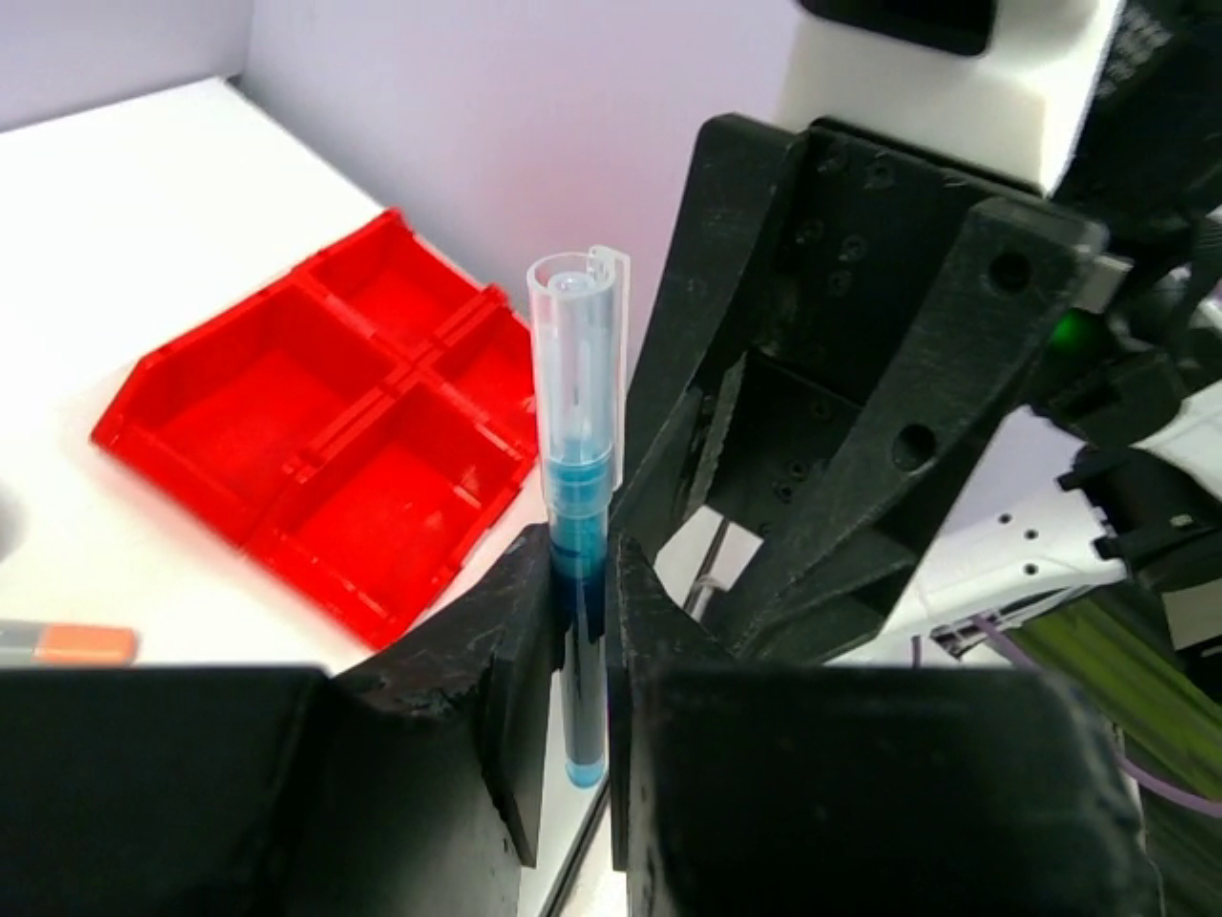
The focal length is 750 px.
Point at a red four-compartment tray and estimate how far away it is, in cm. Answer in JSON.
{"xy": [340, 421], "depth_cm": 52.5}
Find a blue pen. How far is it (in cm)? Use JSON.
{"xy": [579, 291], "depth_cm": 9.0}
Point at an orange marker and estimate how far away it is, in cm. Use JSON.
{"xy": [27, 640], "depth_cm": 41.7}
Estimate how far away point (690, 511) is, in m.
0.193
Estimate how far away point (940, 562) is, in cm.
49.3
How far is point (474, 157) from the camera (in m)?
0.761
